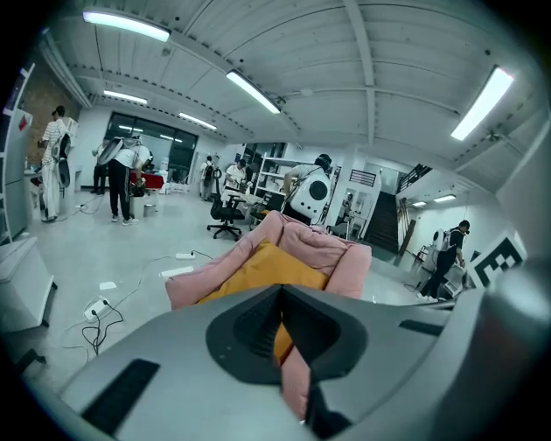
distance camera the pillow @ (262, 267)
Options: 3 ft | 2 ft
2 ft
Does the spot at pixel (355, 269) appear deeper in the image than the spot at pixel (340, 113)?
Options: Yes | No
No
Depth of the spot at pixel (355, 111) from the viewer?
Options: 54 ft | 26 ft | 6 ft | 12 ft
6 ft
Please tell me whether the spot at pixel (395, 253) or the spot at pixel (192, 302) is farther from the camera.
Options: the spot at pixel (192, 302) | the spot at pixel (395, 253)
the spot at pixel (395, 253)
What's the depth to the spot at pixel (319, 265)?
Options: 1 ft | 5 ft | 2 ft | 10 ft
2 ft
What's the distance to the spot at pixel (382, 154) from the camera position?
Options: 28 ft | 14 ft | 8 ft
8 ft
